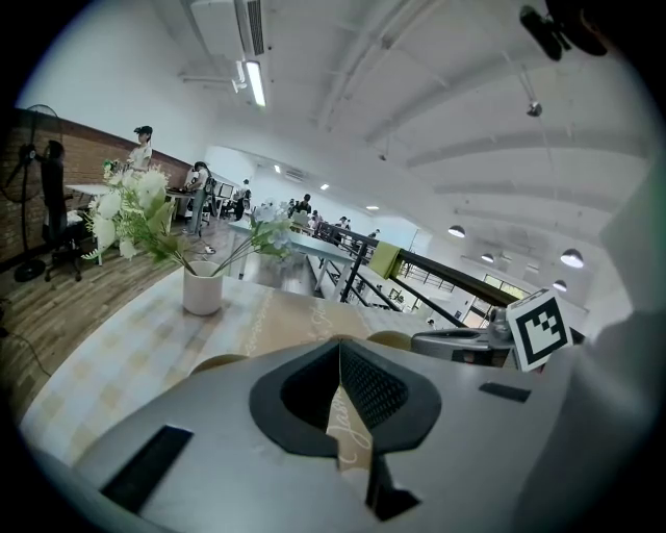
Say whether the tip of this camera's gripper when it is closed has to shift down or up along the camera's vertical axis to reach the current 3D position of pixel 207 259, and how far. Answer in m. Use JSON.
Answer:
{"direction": "up", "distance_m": 0.118}

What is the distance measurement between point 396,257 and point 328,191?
463.3 centimetres

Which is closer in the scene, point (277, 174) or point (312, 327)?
point (312, 327)

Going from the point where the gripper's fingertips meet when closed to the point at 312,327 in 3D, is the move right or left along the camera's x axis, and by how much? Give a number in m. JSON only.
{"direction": "left", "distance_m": 0.069}

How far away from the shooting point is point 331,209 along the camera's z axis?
16.796 ft

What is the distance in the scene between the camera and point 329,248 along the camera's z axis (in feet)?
5.409

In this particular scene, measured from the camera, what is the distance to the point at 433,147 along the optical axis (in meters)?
2.666

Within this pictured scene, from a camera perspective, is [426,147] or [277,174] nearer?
[426,147]

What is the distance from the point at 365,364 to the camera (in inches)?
2.86

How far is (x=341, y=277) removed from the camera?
1.544m

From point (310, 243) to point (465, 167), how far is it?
4.001 meters

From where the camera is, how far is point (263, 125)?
2.689m

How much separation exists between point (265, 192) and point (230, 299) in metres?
5.627

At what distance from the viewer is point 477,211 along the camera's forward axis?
3699 mm

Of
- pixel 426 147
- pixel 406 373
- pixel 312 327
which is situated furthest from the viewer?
pixel 426 147

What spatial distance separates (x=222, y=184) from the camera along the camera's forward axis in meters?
3.471

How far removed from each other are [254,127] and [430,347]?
456.4 centimetres

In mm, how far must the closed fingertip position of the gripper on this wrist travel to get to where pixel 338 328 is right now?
322

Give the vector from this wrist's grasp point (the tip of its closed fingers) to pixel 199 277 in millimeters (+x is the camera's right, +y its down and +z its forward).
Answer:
(-259, -30, 121)

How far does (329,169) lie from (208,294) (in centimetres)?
401.4

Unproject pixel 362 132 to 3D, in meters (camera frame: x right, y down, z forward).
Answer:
(0.600, -3.101, 3.015)

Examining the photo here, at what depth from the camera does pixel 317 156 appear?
3296 mm

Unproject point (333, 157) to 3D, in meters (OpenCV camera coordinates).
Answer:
(-0.087, -2.604, 3.381)

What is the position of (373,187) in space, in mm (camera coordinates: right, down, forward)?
(960, -2049, 3885)

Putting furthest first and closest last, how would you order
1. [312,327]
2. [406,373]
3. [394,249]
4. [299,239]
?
[299,239] > [394,249] > [312,327] > [406,373]

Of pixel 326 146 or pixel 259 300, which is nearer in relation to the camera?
pixel 259 300

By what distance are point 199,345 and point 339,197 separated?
5.337m
